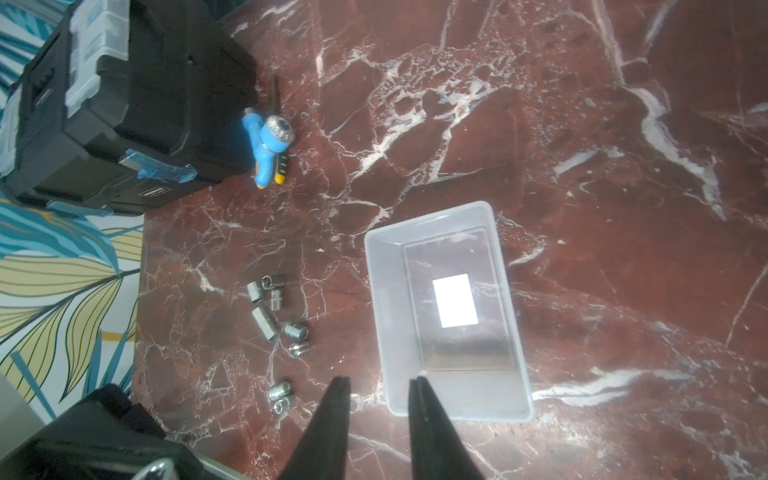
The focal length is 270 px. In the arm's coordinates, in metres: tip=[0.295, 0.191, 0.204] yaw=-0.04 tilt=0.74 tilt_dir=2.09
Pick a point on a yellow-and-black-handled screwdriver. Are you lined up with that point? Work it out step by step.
Yellow-and-black-handled screwdriver: pixel (281, 168)
Spot straight below the gripper: (464, 318)
Gap right in the image: about -0.241 m
Gap up in the image: about 0.179 m
Image right, in the arm's axes = (cos(yaw), sin(yaw)) = (cos(-0.04), sin(-0.04)) = (0.999, -0.040)
Image up, in the arm's axes = (-sin(yaw), cos(yaw)) = (0.040, 0.999)
Move = gap right * image right + gap up * image up = -0.241 * (0.999, -0.040) + 0.179 * (0.040, 0.999) = (-0.234, 0.188) m
New position = tip + move = (0.295, 0.191) + (-0.234, 0.188) = (0.061, 0.379) m
Distance to move = sqrt((-0.234)^2 + 0.188^2) = 0.300 m
Lined up (within 0.02 m)? 0.300 >= 0.02, so no
